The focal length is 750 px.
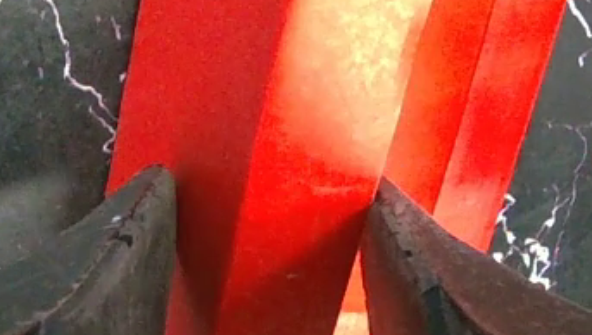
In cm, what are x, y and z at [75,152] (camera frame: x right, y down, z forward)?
(-5.7, -0.4, 19.1)

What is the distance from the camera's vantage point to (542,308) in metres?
0.081

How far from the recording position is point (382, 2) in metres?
0.116

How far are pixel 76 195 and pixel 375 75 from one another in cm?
10.5

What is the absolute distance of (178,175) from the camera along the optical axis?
0.148m

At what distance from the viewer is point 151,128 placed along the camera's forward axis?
0.539 ft

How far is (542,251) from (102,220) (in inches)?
8.29

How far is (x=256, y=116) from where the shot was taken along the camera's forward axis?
119 mm

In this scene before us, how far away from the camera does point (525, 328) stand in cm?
7.3

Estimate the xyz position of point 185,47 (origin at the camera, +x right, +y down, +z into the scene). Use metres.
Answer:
(-0.022, -0.024, 0.149)

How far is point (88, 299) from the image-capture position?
0.273 feet

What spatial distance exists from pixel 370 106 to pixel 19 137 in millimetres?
101

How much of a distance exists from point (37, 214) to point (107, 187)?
2.0 cm

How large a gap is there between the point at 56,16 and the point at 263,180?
0.275ft

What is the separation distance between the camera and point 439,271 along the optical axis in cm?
9.4

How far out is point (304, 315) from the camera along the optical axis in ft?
0.446

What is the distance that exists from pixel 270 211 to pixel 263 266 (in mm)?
10

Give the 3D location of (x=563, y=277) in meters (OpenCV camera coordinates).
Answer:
(0.102, 0.041, 0.294)
